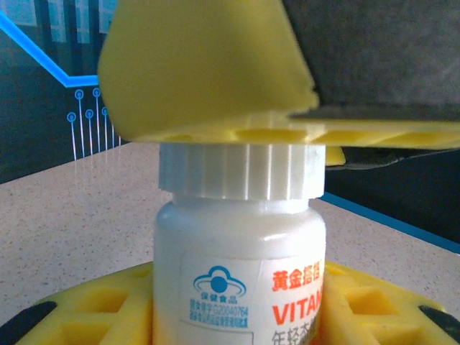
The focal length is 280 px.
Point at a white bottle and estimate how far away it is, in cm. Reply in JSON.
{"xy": [241, 273], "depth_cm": 5.2}
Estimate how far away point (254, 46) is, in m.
0.028
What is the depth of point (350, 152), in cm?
9.2
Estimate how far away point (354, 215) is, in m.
0.546
